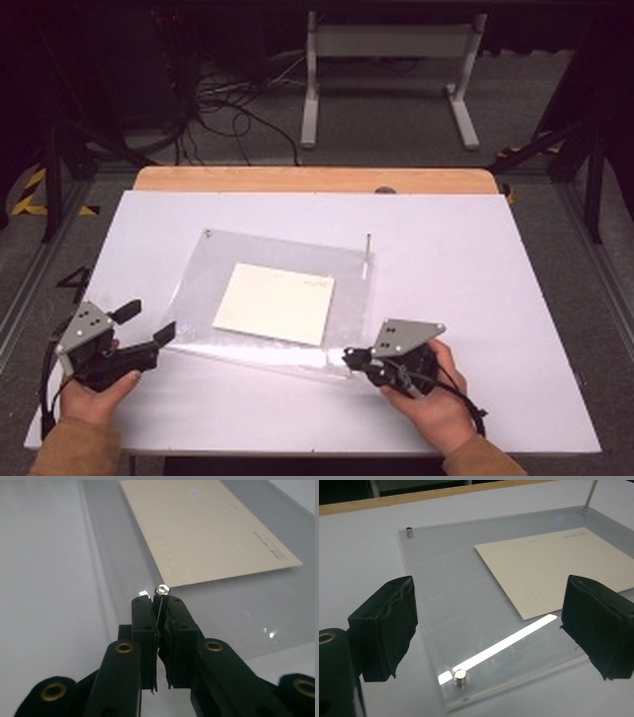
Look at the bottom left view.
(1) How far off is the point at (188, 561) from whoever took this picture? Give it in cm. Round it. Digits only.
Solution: 21
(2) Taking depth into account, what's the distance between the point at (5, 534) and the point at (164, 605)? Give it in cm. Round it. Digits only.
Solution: 19
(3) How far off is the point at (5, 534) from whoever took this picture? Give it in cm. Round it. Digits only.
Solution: 20
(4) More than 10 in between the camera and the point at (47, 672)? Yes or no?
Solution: No
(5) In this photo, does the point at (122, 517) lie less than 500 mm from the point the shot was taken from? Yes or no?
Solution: Yes
